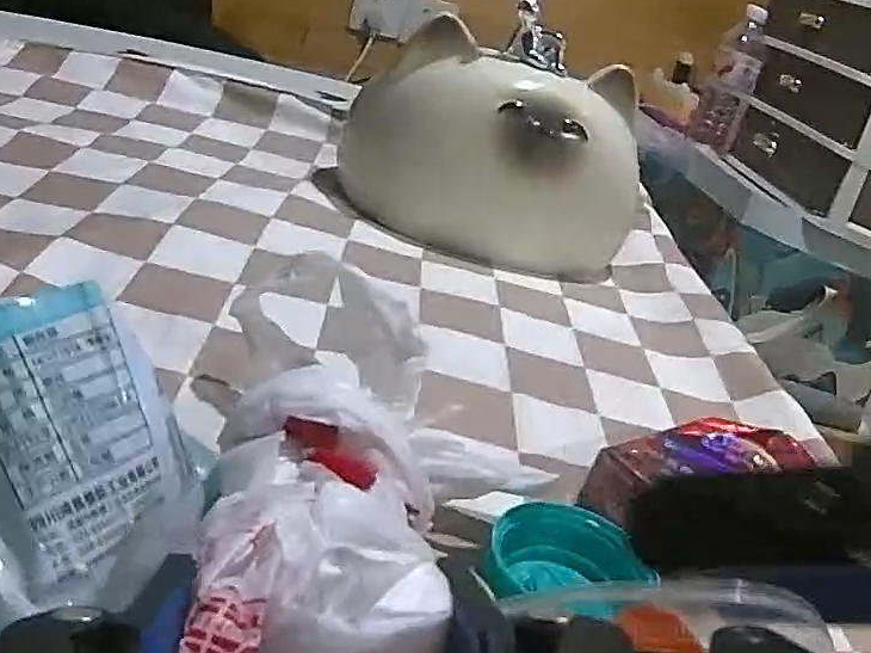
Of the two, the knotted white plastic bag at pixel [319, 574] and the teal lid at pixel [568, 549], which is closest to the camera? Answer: Comparing the knotted white plastic bag at pixel [319, 574] with the teal lid at pixel [568, 549], the nearer to the camera is the knotted white plastic bag.
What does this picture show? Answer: A cream, cat-shaped object sits on a checkered cloth, with plastic bags, a teal lid and other clutter in the foreground and drawers behind.
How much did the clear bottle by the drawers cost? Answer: The photo can't tell me that.
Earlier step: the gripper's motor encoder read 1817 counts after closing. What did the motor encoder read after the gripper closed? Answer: 1817 counts
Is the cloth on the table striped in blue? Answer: No, it has brown and white checks.
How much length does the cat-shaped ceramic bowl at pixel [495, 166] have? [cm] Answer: The object referred to as the cat-shaped ceramic bowl at pixel [495, 166] is roughly 17.0 centimeters long.
